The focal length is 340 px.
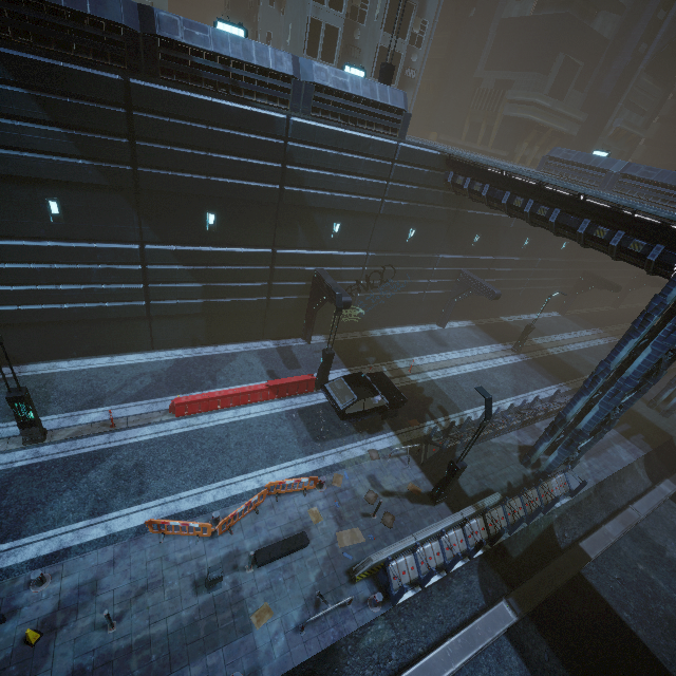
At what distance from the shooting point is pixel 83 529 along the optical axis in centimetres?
1076

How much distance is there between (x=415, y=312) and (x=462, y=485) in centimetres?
1398

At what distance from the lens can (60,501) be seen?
11.3 meters

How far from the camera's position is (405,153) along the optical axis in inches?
703

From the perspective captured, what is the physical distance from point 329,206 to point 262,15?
26.8 meters

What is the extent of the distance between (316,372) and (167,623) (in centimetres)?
1233

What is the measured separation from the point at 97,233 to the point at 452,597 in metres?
19.7

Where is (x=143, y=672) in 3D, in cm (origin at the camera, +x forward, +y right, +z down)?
(852, -491, 843)

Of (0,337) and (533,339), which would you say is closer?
(0,337)

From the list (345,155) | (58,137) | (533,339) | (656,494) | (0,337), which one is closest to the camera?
(0,337)

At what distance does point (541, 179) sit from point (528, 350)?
55.7 ft

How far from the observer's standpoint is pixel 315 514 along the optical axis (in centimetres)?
1273

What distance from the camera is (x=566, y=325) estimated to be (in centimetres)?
3403

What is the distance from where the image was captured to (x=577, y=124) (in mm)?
40750

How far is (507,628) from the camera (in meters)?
12.0

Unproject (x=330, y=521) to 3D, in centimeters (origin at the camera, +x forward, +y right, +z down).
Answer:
(1268, -30, 687)

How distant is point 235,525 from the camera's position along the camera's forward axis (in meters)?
11.8

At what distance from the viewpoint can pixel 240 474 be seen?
1343cm

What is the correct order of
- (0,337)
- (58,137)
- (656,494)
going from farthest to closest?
1. (656,494)
2. (58,137)
3. (0,337)

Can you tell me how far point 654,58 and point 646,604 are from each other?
5289cm

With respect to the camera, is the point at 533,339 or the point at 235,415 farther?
the point at 533,339

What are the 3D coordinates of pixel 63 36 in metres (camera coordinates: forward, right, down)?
(10.72, -8.69, -9.56)
